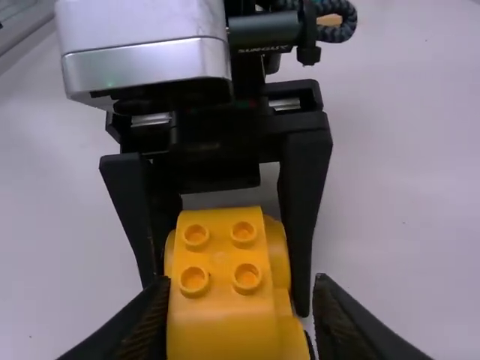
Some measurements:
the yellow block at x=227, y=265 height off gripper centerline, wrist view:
Up: 0.004m
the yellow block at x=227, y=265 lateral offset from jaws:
Left: 0.005m
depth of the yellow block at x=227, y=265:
0.099m
